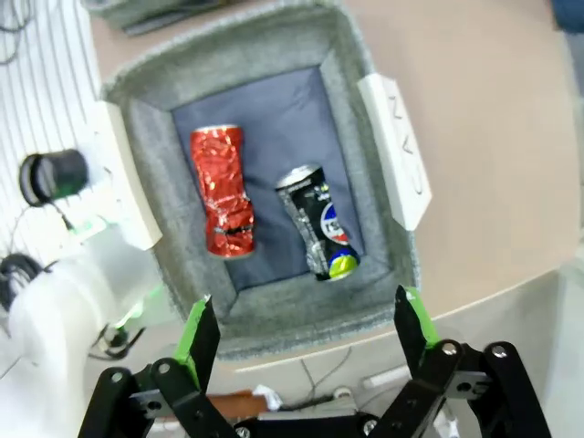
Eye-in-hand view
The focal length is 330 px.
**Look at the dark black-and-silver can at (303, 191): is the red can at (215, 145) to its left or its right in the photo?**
left

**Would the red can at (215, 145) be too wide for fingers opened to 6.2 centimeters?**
no

